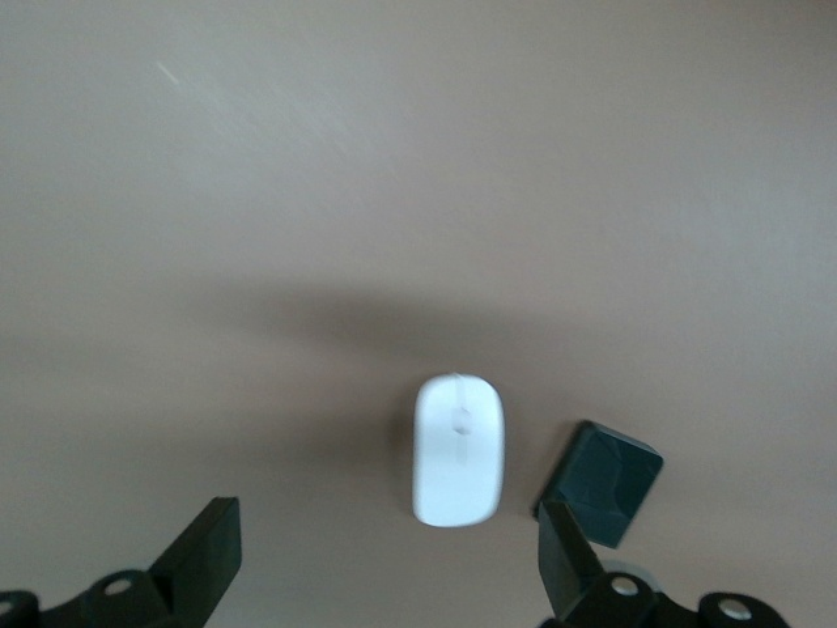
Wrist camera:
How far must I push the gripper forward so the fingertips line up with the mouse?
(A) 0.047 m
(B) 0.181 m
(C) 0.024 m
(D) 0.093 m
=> B
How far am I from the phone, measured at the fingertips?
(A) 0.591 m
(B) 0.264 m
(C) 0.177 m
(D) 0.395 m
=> B
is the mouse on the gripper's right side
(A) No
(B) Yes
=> B
